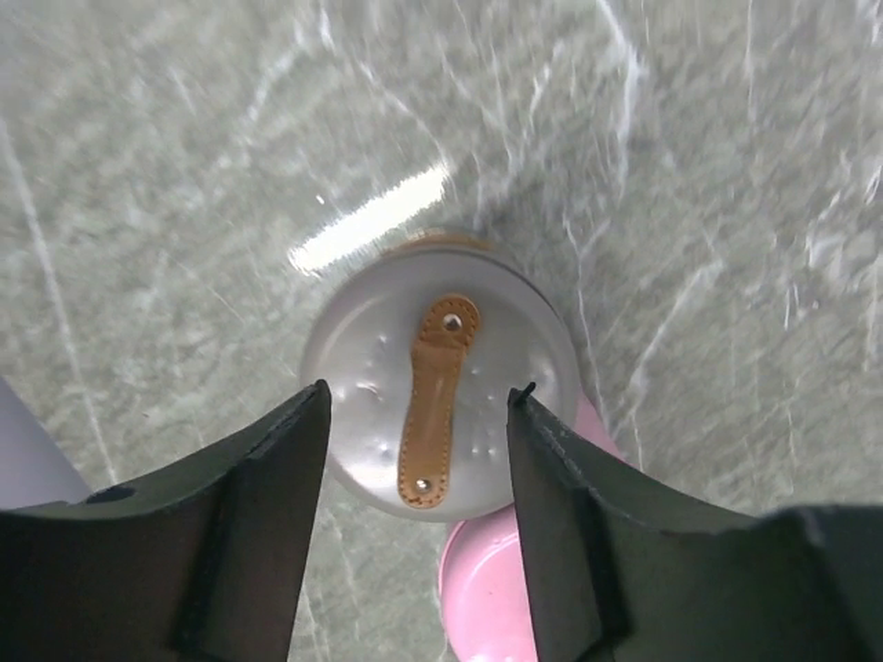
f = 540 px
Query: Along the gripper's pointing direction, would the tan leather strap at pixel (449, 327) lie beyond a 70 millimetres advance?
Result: Nope.
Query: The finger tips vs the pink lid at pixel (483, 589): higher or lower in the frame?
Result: The finger tips are higher in the frame.
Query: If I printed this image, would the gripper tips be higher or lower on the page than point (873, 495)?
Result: In the image, the gripper tips appear higher than point (873, 495).
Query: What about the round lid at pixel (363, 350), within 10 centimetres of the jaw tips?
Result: Yep.
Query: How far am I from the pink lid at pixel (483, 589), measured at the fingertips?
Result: About 11.3 centimetres from the pink lid at pixel (483, 589).
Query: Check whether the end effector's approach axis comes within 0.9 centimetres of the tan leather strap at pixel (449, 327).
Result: Nope.
